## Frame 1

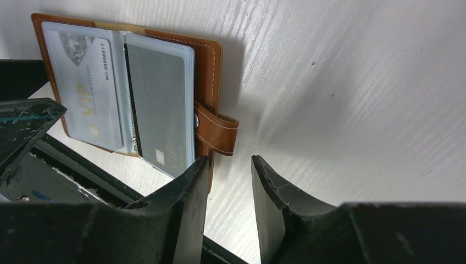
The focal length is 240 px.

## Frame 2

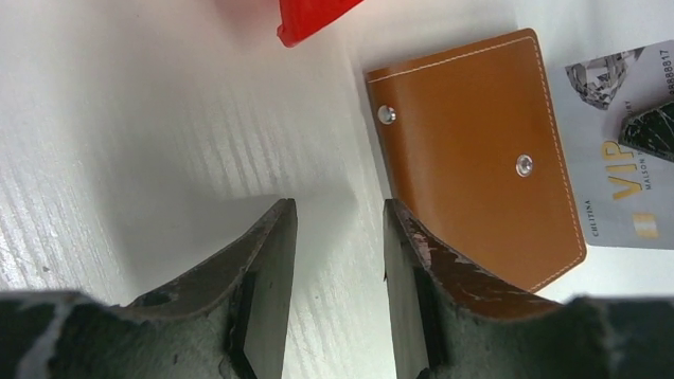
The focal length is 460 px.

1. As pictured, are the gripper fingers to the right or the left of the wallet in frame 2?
left
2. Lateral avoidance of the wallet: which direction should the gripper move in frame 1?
right
